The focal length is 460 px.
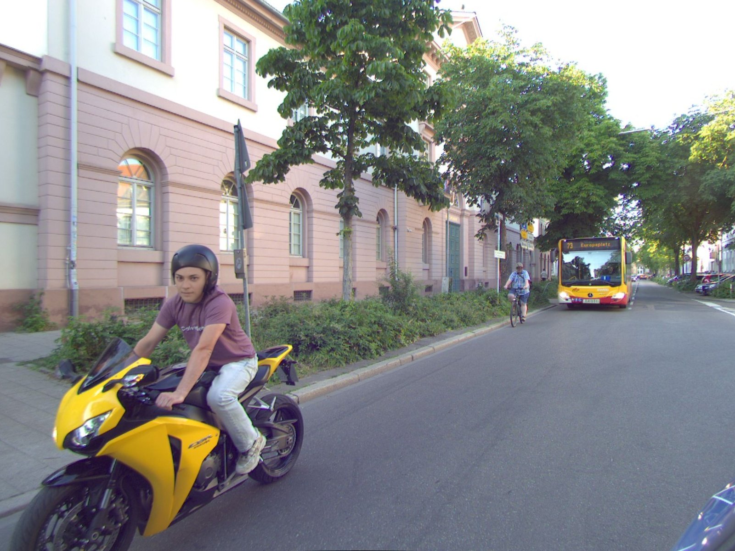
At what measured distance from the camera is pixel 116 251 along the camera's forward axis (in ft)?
35.0

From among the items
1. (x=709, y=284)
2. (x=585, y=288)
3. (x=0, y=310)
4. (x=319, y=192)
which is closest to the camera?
(x=0, y=310)

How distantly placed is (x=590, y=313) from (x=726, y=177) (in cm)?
1694

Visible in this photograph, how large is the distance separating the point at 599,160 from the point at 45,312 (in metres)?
29.8

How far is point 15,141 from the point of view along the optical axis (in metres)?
9.19

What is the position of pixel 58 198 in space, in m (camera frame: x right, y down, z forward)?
(-6.53, -1.57, 9.53)

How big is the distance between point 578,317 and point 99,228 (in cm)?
1408

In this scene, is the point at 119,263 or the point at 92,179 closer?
the point at 92,179

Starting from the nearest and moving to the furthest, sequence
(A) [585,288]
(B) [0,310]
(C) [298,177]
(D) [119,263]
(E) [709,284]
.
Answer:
1. (B) [0,310]
2. (D) [119,263]
3. (C) [298,177]
4. (A) [585,288]
5. (E) [709,284]

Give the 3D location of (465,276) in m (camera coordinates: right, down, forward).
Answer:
(6.71, 0.04, 31.33)

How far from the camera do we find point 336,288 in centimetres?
1823

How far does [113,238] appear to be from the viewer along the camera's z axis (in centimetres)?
1057

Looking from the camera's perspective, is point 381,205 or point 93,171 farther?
point 381,205

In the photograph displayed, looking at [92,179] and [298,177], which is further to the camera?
[298,177]

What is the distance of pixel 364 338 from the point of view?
792cm

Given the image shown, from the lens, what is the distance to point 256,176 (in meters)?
8.19

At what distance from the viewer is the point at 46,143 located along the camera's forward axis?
9.39 m

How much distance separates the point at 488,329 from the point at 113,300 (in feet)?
30.8

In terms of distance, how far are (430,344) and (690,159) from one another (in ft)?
87.5

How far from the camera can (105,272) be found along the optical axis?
10435 mm

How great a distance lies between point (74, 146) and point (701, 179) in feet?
111

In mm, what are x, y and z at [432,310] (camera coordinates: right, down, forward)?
(1829, 949, 12970)

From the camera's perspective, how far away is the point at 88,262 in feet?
33.1
